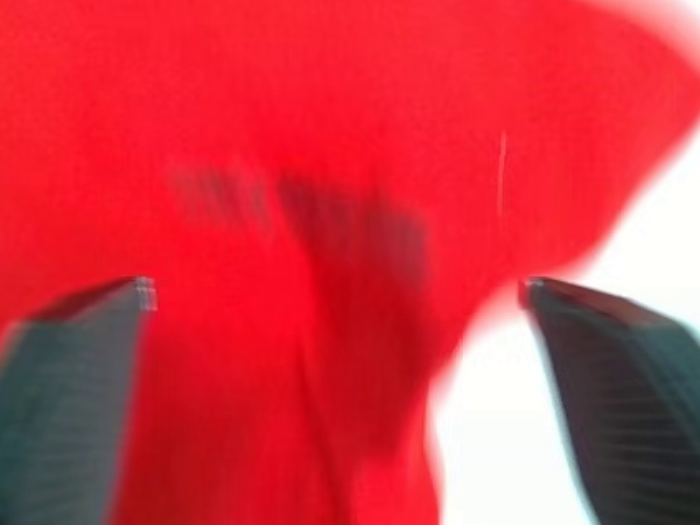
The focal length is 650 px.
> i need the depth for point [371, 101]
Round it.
Approximately 14 cm
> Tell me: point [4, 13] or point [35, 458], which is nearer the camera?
Point [35, 458]
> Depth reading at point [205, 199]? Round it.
Approximately 13 cm
